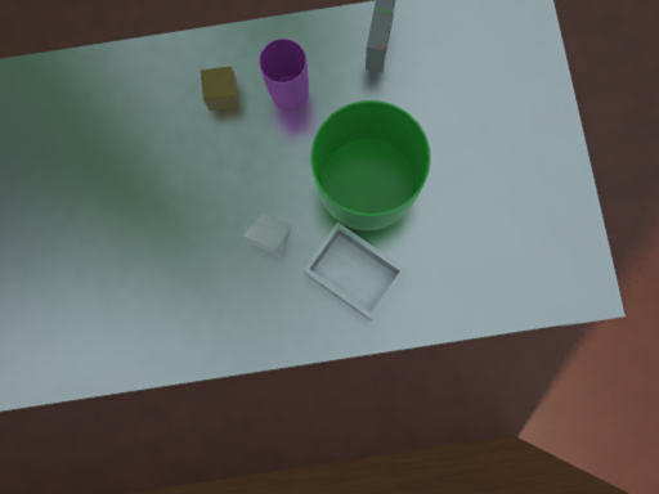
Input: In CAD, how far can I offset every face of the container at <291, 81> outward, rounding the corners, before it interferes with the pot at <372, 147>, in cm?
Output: 7.3
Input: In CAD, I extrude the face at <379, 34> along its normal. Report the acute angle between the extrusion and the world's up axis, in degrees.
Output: 0
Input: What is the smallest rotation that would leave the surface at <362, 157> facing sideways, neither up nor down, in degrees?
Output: 90
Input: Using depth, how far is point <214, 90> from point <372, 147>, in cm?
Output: 23.8
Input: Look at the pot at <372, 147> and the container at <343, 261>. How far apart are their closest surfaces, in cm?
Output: 0.6
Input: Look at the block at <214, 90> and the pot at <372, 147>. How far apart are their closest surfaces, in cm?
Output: 14.9
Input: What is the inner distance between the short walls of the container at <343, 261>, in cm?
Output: 10.0
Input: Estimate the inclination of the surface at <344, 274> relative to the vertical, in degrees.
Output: 90
